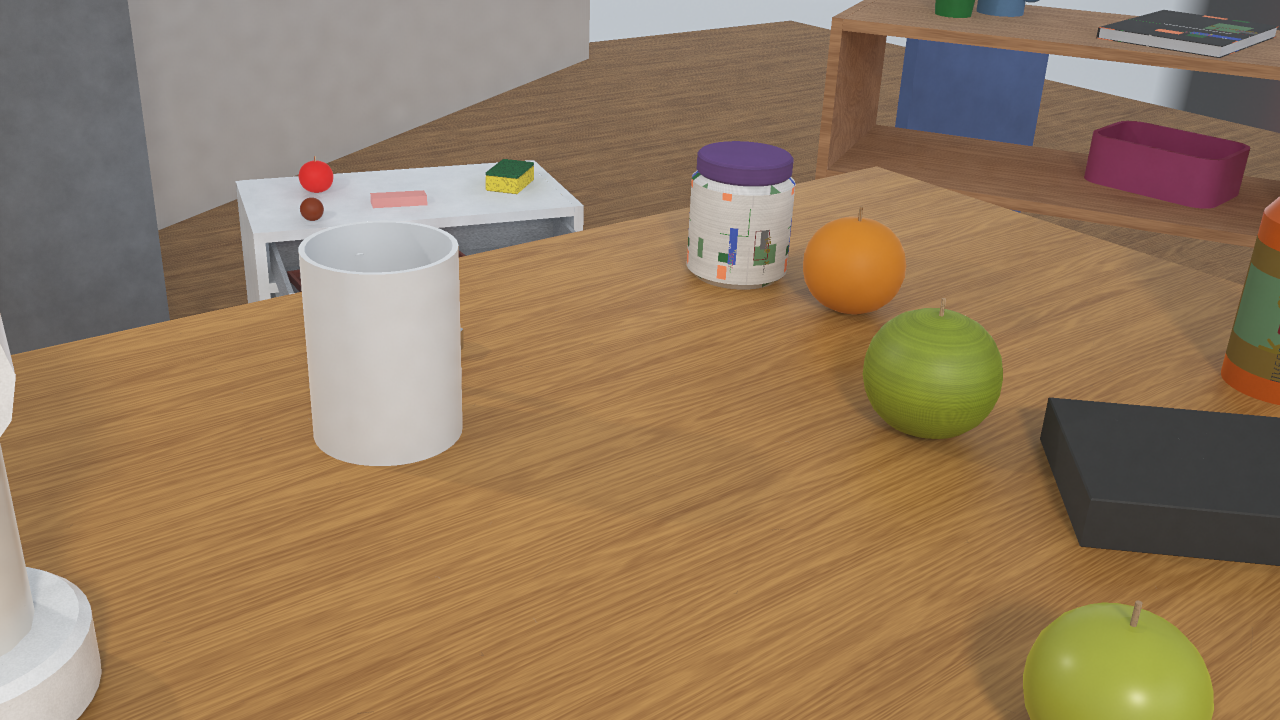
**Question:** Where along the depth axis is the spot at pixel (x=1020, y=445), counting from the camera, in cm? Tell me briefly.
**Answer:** Approximately 71.0 cm.

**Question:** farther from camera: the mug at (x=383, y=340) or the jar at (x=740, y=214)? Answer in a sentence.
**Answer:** I think the jar.

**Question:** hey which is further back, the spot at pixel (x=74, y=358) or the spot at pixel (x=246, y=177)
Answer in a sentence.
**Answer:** It's the spot at pixel (x=246, y=177).

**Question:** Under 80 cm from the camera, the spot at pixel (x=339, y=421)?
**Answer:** yep

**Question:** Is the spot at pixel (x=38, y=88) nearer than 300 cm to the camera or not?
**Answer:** yep

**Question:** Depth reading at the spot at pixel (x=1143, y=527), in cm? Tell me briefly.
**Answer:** About 60.6 cm from the camera.

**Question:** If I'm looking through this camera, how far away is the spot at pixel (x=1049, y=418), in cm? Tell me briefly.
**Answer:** Depth: 69.8 cm.

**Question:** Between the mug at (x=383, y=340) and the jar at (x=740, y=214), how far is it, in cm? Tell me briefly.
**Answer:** Estimated: 33.8 cm.

